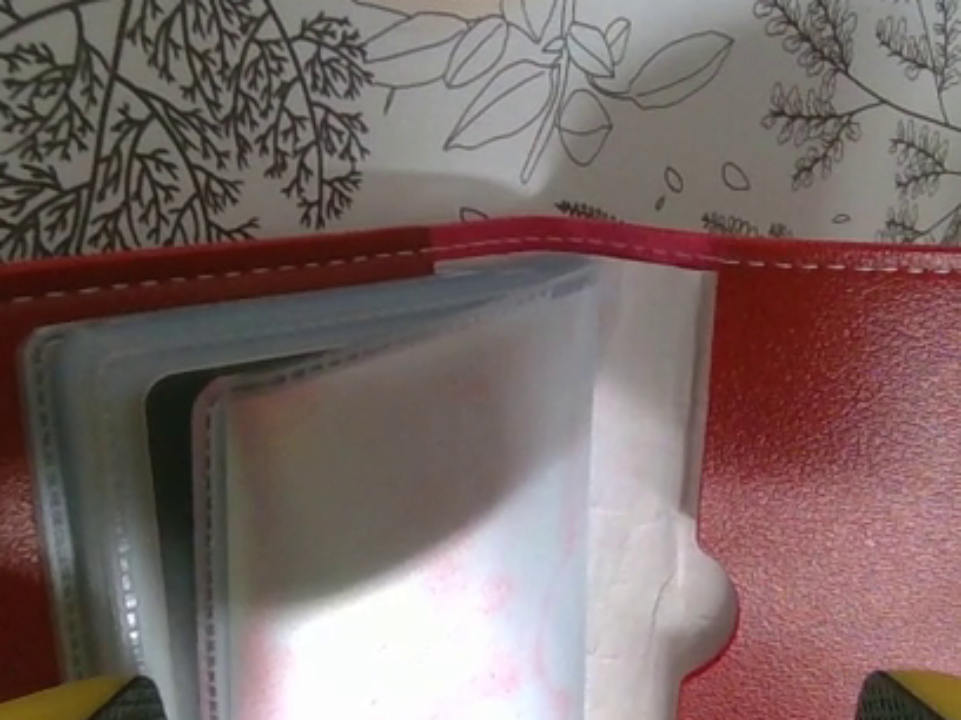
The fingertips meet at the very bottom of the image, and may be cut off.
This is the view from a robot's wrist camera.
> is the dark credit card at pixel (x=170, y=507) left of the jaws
yes
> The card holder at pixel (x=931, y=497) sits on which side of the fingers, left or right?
right
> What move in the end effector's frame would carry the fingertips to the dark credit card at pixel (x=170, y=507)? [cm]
3 cm left, 2 cm up, 1 cm forward
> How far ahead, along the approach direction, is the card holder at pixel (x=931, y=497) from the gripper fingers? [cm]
3 cm
